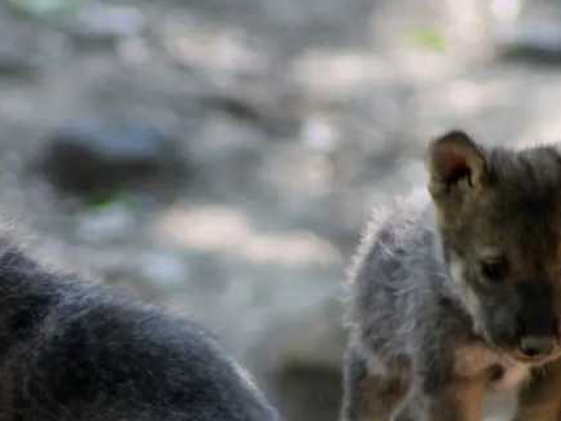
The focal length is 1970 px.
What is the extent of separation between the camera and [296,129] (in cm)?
1725

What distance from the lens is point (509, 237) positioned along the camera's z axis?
713 cm

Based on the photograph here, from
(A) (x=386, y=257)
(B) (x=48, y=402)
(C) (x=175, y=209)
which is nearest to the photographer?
(B) (x=48, y=402)

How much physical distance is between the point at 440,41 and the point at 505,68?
898 mm

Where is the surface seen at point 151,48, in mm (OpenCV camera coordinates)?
(-1182, -1487, 18126)

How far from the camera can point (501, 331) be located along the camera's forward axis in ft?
22.9

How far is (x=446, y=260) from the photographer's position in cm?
740

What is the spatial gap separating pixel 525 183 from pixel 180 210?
882 cm

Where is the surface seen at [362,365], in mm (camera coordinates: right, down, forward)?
(336, 639, 8108)

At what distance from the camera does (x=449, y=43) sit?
1864 centimetres

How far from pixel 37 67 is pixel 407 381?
9.92 m

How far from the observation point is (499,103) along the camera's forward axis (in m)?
17.0

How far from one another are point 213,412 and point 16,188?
368 inches

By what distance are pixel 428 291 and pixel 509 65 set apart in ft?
35.4

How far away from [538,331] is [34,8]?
1195cm

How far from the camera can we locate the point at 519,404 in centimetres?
742

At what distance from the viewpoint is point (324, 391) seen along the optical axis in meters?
13.5

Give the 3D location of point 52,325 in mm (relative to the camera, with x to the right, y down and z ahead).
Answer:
(-802, 404, 6910)

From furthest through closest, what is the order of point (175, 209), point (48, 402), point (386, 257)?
point (175, 209), point (386, 257), point (48, 402)

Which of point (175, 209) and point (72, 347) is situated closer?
point (72, 347)

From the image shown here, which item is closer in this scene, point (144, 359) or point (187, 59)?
point (144, 359)

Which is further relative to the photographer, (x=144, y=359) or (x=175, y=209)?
(x=175, y=209)

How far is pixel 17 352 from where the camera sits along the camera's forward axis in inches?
268
